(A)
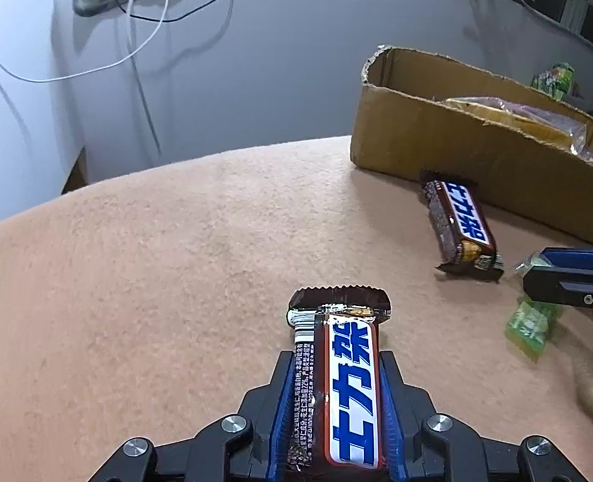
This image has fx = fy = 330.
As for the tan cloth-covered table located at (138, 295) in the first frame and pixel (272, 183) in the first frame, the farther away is pixel (272, 183) in the first frame.
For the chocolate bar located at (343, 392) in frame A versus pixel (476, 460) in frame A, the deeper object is the chocolate bar located at (343, 392) in frame A.
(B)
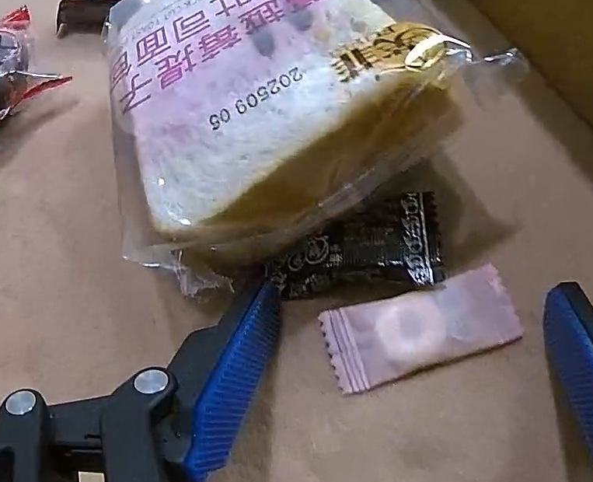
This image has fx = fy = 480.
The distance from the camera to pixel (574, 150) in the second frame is 5.2 inches.
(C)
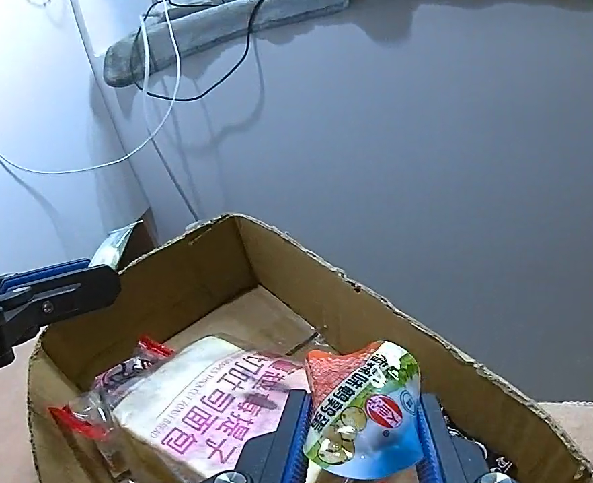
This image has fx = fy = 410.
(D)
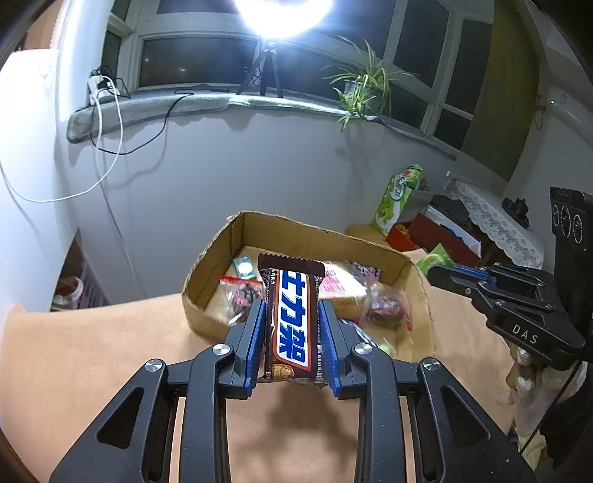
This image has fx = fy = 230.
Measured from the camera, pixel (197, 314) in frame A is 5.5 inches away.
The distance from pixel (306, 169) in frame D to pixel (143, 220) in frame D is 19.7 inches.
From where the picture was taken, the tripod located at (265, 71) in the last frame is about 19.1 inches away.
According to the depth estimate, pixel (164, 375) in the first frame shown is 4.7 inches from the camera.
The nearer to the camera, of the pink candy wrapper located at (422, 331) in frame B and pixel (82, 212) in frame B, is the pink candy wrapper located at (422, 331) in frame B.
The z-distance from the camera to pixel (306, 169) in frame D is 26.0 inches.
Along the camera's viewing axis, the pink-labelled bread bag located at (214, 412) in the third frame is 6.2 inches out.
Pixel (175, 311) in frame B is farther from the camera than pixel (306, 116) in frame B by 1.3 inches.
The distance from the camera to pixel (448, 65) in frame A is 10.9 inches.
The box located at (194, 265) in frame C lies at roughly 10.8 inches from the camera.
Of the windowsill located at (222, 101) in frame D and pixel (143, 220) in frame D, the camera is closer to the windowsill located at (222, 101) in frame D.
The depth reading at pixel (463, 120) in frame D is 52.8 inches.
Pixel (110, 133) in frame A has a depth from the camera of 21.5 inches.
